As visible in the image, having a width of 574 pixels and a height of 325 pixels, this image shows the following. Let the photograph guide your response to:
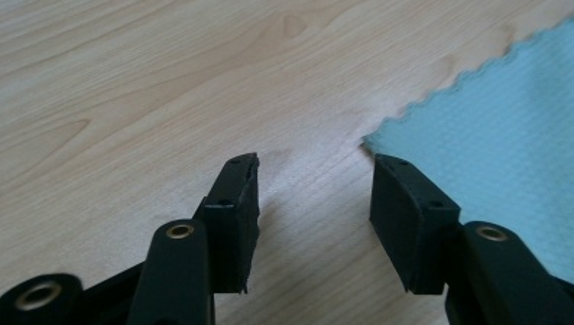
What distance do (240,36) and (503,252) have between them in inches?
5.46

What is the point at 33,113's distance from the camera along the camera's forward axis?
0.145 metres

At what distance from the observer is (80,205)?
0.123 meters

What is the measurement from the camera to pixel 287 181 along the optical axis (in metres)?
0.120

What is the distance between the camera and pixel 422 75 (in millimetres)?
135

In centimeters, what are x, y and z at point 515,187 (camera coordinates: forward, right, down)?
(11.2, 8.2, 0.9)

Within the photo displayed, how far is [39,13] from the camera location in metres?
0.175

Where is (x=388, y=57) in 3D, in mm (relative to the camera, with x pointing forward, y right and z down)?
(141, 45, -47)

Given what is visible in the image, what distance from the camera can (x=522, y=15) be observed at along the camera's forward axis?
14.4cm

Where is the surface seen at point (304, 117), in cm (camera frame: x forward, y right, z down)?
(13.1, 0.7, -1.9)

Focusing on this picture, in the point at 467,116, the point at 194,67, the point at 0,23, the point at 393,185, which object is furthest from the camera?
the point at 0,23

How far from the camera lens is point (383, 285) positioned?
102 millimetres

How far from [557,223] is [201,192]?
0.125 metres

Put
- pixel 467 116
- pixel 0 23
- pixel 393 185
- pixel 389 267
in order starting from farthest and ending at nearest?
pixel 0 23 > pixel 467 116 > pixel 389 267 > pixel 393 185

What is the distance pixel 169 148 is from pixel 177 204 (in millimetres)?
25

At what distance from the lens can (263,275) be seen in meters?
0.107

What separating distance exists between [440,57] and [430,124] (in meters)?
0.036

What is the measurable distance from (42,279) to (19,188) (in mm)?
98

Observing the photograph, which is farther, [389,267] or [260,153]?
[260,153]

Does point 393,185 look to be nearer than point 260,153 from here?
Yes

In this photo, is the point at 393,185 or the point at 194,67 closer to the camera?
the point at 393,185

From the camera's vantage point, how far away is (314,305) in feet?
0.333

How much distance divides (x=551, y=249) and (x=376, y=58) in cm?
9.6
